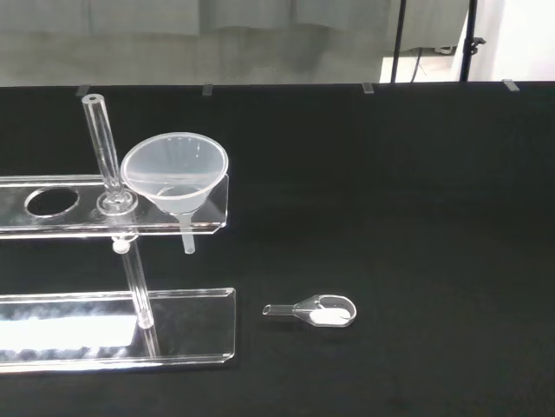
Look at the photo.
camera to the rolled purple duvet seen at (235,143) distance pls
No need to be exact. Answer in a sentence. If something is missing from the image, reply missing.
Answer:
missing
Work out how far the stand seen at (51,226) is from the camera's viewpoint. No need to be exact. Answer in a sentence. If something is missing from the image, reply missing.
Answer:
Seen from the camera, the stand seen at (51,226) lies at a depth of 45cm.
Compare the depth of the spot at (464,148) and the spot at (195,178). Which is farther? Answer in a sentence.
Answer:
As for the spot at (464,148) and the spot at (195,178), the farther away is the spot at (464,148).
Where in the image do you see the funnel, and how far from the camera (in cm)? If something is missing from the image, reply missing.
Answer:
(176,173), 49cm
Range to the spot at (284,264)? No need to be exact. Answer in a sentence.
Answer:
The spot at (284,264) has a depth from the camera of 67cm.
